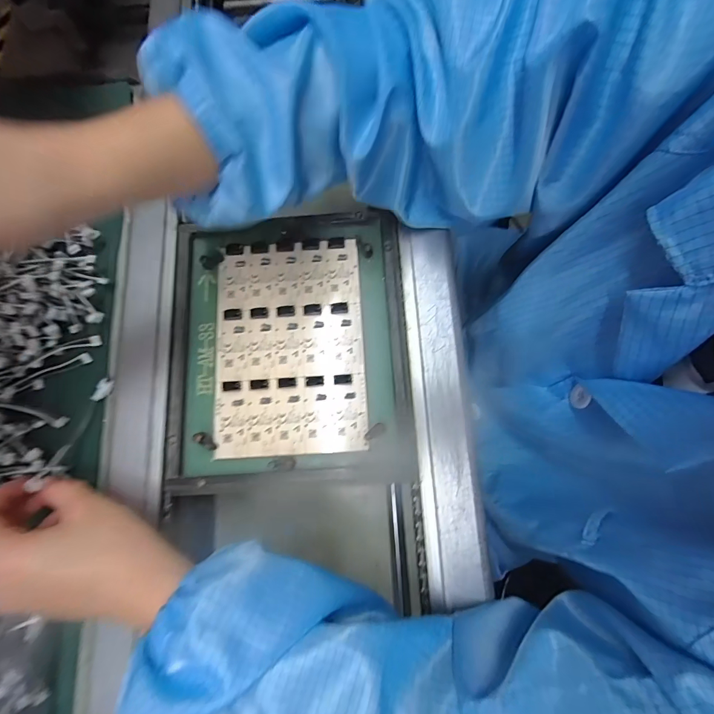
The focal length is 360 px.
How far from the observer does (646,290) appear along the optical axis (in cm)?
19.9

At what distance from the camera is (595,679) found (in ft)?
0.611

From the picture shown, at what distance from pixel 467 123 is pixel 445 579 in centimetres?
31.9

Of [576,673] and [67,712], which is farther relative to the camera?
[67,712]

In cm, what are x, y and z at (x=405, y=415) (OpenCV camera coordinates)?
(4.1, 5.0, 30.2)

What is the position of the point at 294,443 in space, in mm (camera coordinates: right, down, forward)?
(-52, 73, 302)

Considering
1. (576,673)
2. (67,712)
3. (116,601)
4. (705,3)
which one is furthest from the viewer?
(67,712)

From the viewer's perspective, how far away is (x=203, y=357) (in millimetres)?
320

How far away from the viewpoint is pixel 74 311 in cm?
31.7

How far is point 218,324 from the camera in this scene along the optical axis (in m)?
0.327

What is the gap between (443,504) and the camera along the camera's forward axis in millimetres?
281

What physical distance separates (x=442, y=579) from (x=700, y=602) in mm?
150

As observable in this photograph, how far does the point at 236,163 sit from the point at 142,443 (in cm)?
24.0

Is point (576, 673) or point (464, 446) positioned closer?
point (576, 673)

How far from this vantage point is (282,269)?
336 millimetres

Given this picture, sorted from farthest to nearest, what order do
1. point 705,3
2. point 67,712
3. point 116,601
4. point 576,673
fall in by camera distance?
1. point 67,712
2. point 116,601
3. point 576,673
4. point 705,3

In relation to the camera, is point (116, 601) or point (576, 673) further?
point (116, 601)

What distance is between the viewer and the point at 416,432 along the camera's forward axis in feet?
0.984

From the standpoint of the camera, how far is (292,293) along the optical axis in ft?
1.085

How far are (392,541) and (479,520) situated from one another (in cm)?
12.4

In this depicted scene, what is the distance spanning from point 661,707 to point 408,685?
0.401 feet

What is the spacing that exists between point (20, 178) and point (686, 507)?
1.218ft

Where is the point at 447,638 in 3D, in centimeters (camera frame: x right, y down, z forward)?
(5.9, 18.3, 23.3)
